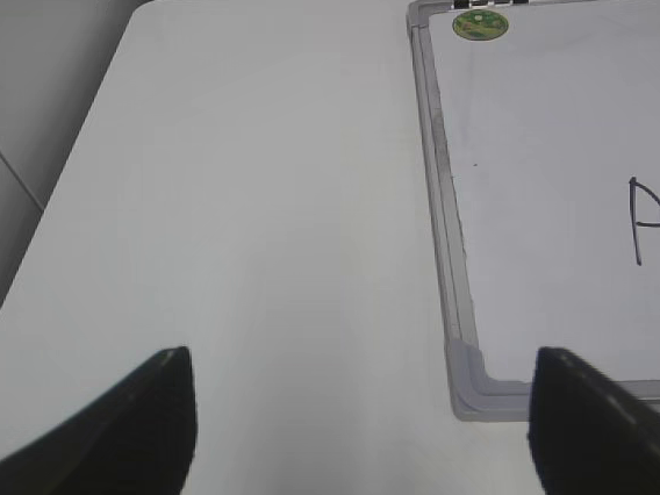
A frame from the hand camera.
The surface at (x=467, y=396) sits 13.9 in from the camera.
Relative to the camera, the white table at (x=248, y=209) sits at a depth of 18.5 in.
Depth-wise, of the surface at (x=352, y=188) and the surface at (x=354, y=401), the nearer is the surface at (x=354, y=401).
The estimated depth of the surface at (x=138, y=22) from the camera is 26.1 in.
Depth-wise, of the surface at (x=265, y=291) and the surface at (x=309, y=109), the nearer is the surface at (x=265, y=291).
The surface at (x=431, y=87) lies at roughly 21.2 in from the camera.
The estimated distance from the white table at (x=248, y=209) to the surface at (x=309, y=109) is 5.1 in.
